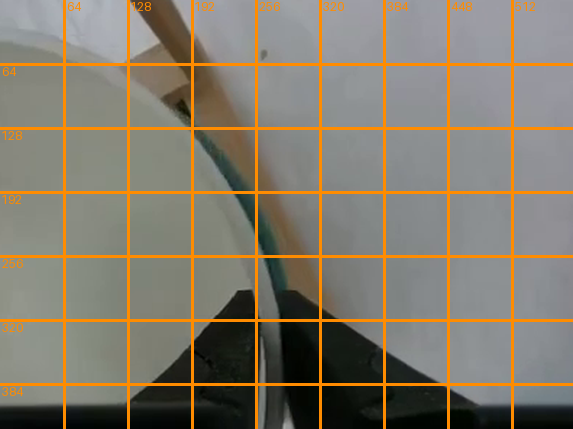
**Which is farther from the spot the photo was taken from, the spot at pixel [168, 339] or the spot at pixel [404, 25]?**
the spot at pixel [404, 25]

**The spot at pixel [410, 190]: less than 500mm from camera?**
yes

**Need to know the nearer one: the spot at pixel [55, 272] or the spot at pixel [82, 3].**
the spot at pixel [55, 272]

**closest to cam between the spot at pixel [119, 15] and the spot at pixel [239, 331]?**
the spot at pixel [239, 331]

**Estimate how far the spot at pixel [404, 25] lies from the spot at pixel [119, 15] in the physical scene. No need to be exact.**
126mm

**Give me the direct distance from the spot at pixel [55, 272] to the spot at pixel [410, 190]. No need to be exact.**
139mm

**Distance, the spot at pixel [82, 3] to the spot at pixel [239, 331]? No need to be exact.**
197mm

